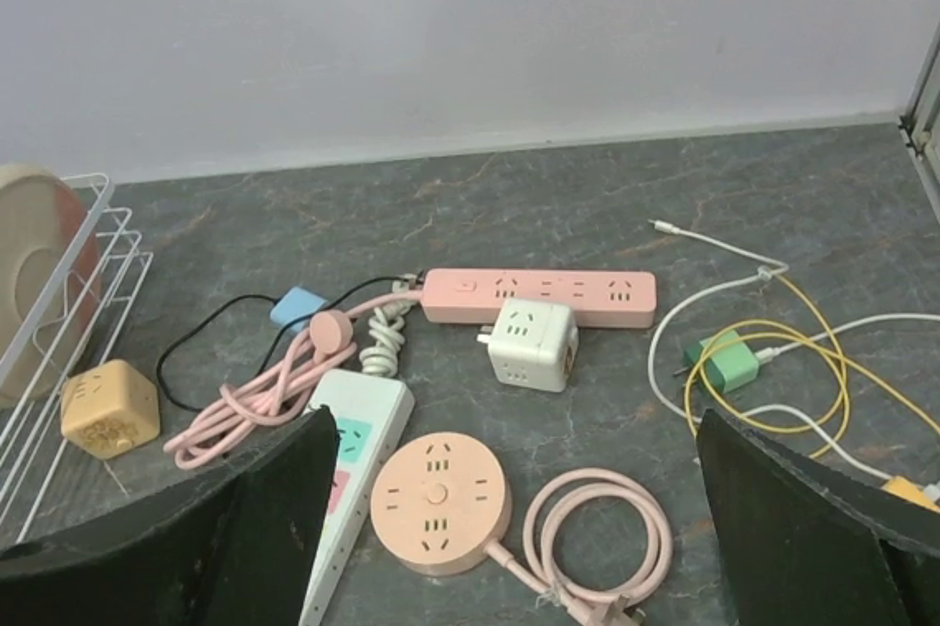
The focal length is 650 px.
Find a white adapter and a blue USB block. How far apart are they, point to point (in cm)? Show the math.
White adapter: at (533, 338), depth: about 50.0 cm
Blue USB block: at (299, 302), depth: about 60.2 cm
Difference across the image: about 22.0 cm
Depth difference = 60.2 - 50.0 = 10.2 cm
Distance = sqrt(difference across the image^2 + depth difference^2) = sqrt(22.0^2 + 10.2^2) = 24.2 cm
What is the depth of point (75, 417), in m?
0.523
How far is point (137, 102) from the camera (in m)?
0.737
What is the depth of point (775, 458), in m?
0.109
